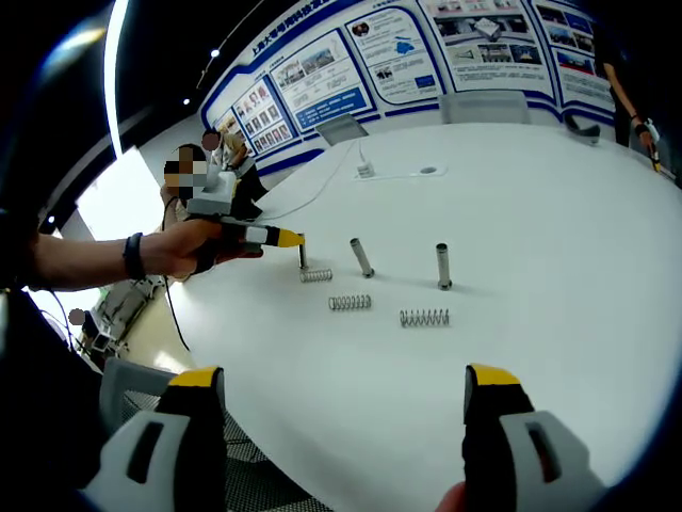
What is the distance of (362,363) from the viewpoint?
0.691 ft

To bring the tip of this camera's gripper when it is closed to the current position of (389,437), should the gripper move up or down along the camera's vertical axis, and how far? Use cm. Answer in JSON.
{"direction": "down", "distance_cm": 8.4}

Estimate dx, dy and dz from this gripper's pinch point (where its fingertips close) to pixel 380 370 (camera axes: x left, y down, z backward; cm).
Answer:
(-3.0, 4.1, -7.2)

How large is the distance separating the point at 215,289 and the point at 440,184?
0.544m

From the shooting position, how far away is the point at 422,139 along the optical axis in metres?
0.706

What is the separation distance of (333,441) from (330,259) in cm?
26.5

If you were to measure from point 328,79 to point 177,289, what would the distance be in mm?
2485

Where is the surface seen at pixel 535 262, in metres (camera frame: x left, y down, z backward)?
(-0.231, -0.002, -0.201)

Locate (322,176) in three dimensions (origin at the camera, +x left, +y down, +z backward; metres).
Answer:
(0.082, -0.309, -0.747)

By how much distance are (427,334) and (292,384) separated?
6.09 inches

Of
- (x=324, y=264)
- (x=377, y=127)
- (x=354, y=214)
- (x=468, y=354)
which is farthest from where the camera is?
(x=377, y=127)

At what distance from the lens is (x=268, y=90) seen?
2243mm

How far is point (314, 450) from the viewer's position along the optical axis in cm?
15.3

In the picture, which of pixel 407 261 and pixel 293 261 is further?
pixel 293 261

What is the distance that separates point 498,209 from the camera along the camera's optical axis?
29.3 cm

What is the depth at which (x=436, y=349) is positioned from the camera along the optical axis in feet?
0.627

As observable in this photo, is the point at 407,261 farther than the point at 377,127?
No

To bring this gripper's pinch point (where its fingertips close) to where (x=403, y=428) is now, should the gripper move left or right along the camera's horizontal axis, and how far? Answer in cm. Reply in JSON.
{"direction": "right", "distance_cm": 4.4}

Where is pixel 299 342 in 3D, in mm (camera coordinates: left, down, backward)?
(56, 96, -259)

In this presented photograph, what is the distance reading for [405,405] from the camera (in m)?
0.162

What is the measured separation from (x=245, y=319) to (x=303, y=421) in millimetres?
205

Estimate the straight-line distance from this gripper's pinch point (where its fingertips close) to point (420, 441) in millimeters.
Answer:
100

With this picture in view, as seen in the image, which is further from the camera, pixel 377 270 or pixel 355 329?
pixel 377 270

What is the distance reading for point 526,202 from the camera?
10.89 inches

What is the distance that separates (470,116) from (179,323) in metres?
1.282

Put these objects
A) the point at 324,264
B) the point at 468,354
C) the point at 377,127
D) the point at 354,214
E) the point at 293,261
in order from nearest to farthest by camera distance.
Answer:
the point at 468,354
the point at 324,264
the point at 293,261
the point at 354,214
the point at 377,127

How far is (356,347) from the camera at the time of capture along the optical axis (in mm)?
228
